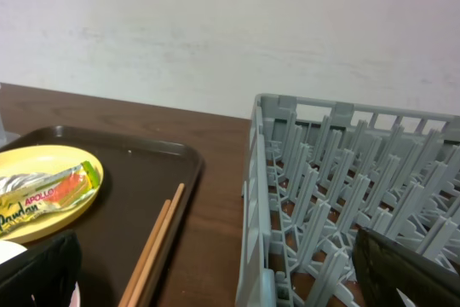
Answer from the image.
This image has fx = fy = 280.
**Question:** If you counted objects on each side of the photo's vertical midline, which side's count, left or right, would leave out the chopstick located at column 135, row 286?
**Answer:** Right

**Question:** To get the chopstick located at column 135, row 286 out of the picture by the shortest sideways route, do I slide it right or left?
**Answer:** Left

